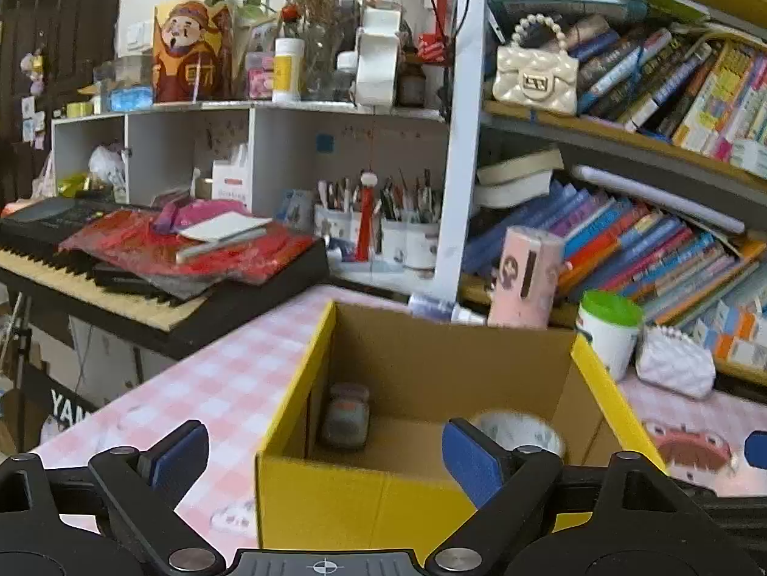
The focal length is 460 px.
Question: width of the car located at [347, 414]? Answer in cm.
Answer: 3.7 centimeters

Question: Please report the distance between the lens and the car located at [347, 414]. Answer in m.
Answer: 0.380 meters

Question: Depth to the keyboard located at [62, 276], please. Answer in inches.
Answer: 27.7 inches

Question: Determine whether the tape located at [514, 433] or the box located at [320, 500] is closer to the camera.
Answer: the box

